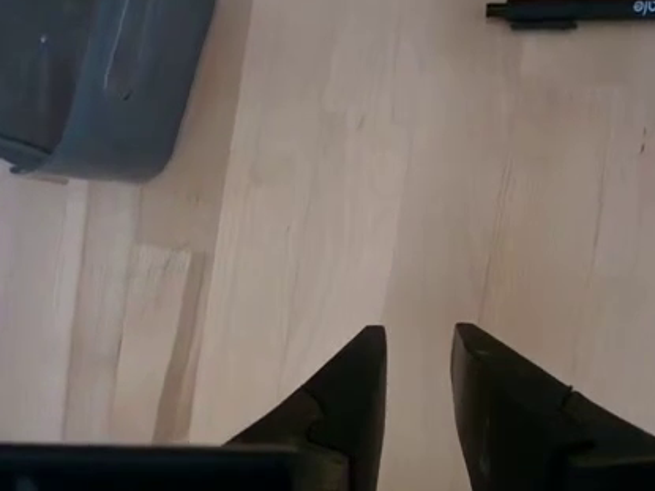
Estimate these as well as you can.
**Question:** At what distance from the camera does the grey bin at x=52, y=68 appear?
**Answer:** I'd say 30.0 cm.

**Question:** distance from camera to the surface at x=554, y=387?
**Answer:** The depth is 7.1 cm.

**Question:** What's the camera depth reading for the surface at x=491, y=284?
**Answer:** About 23.8 cm from the camera.

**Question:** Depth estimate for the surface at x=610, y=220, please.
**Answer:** 22.5 cm.

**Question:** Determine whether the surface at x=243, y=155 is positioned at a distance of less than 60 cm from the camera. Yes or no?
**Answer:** yes

